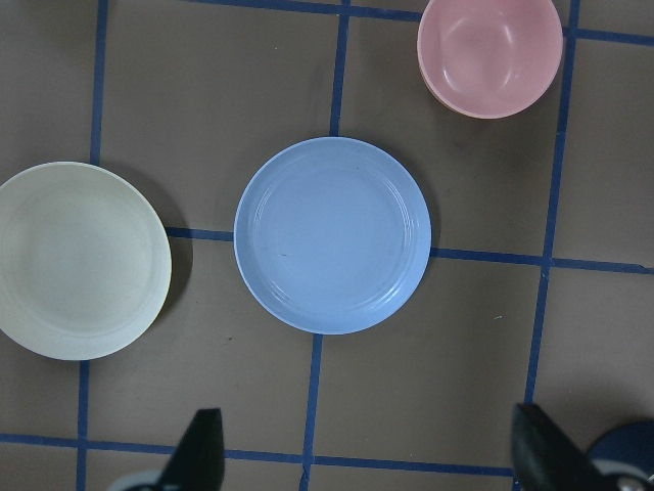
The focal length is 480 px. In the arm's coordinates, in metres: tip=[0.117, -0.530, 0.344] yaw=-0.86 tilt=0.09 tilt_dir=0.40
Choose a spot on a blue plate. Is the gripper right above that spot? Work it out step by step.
Blue plate: at (333, 233)
Going straight down, the gripper lands at: (332, 291)
Error right in the picture ≈ 0.002 m
Error up in the picture ≈ 0.062 m
Picture right, in the arm's axes = (cos(yaw), sin(yaw)) = (cos(-0.86), sin(-0.86)) = (0.652, -0.758)
Picture up, in the arm's axes = (-sin(yaw), cos(yaw)) = (0.758, 0.652)
Move = error right × picture right + error up × picture up = 0.002 × (0.652, -0.758) + 0.062 × (0.758, 0.652) = (0.048, 0.039) m
Target = tip + move = (0.117, -0.530) + (0.048, 0.039) = (0.165, -0.491) m
Distance to move = √(0.048² + 0.039²) = 0.062 m
Lined up (within 0.02 m)? 0.062 ≥ 0.02, so no
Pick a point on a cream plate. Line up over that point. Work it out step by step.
Cream plate: at (78, 261)
Going straight down, the gripper lands at: (332, 291)
Error right in the picture ≈ -0.265 m
Error up in the picture ≈ 0.038 m
Picture right, in the arm's axes = (cos(yaw), sin(yaw)) = (cos(-0.86), sin(-0.86)) = (0.652, -0.758)
Picture up, in the arm's axes = (-sin(yaw), cos(yaw)) = (0.758, 0.652)
Move = error right × picture right + error up × picture up = -0.265 × (0.652, -0.758) + 0.038 × (0.758, 0.652) = (-0.144, 0.226) m
Target = tip + move = (0.117, -0.530) + (-0.144, 0.226) = (-0.027, -0.304) m
Distance to move = √((-0.144)² + 0.226²) = 0.268 m
Lined up before moving (within 0.02 m)? 0.268 ≥ 0.02, so no
